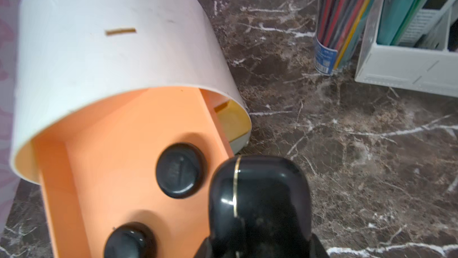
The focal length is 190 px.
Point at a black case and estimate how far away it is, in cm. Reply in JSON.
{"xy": [259, 219], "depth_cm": 7.3}
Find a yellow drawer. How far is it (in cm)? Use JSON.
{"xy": [232, 119], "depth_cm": 22.2}
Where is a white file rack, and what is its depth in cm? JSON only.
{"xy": [425, 72], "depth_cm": 27.5}
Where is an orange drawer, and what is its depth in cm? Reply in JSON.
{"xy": [82, 204], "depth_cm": 20.9}
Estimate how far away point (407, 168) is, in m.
0.299
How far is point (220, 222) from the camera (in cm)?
7.6
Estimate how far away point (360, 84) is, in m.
0.340
